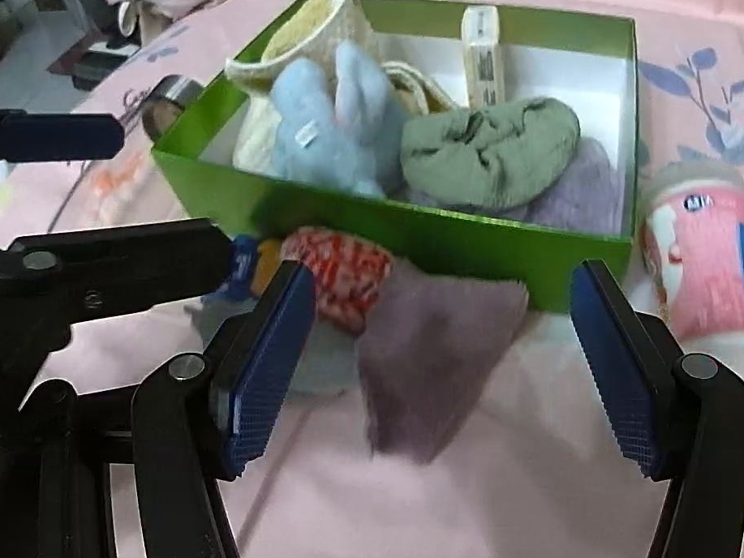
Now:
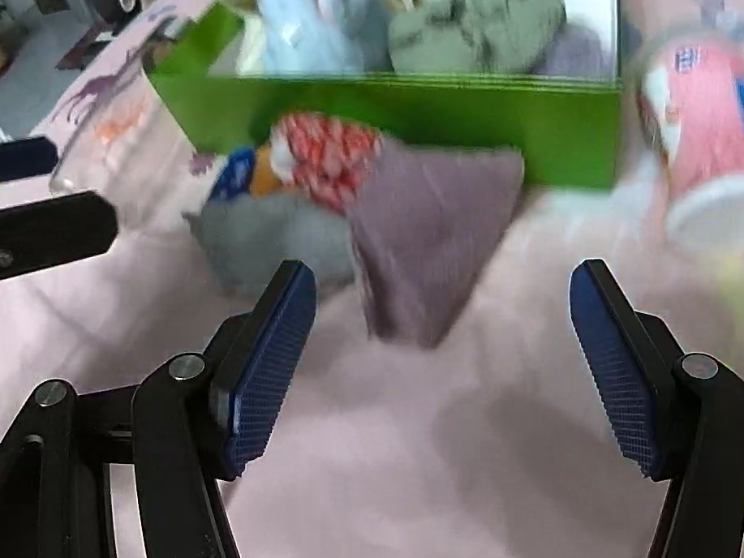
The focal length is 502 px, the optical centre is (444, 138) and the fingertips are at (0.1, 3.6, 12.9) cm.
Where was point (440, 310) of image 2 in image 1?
[440, 427]
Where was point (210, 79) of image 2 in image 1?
[214, 165]
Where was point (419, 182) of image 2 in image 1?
[426, 307]
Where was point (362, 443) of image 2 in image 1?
[360, 542]
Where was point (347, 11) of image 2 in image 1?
[364, 119]
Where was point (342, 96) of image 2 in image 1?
[353, 208]
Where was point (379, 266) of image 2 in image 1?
[383, 384]
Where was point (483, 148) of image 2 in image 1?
[491, 280]
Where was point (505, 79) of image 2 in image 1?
[519, 219]
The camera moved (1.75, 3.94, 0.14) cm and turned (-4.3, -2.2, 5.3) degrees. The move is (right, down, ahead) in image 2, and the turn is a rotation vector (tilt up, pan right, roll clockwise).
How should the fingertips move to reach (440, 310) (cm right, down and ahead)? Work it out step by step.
Match in image 1: (440, 427)
Lens distortion: too large to triangulate
Estimated depth ≈ 19.7 cm
Right of the camera ≈ -0.1 cm
Down from the camera ≈ 7.0 cm
Offset = (right, down, depth) − fingertips = (-0.1, 7.0, 19.7) − (0.1, 3.6, 12.9) = (-0.2, 3.4, 6.8) cm
Would closing now pinch that exact spot? no
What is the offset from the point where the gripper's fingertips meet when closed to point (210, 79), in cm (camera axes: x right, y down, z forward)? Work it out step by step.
Match in image 1: (214, 165)
Lens distortion: too large to triangulate
Estimated depth ≈ 24.7 cm
Right of the camera ≈ -12.5 cm
Down from the camera ≈ -3.2 cm
Offset = (right, down, depth) − fingertips = (-12.5, -3.2, 24.7) − (0.1, 3.6, 12.9) = (-12.6, -6.8, 11.8) cm
Would closing now pinch that exact spot? no
